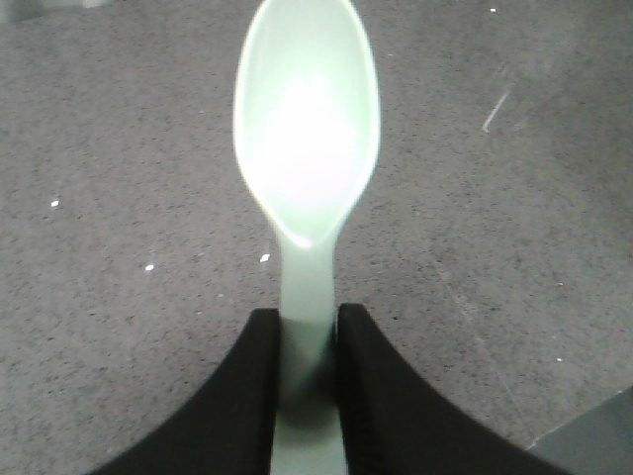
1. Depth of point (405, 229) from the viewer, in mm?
505 mm.
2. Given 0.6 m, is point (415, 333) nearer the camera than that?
Yes.
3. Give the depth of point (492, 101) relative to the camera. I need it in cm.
61.0 cm.
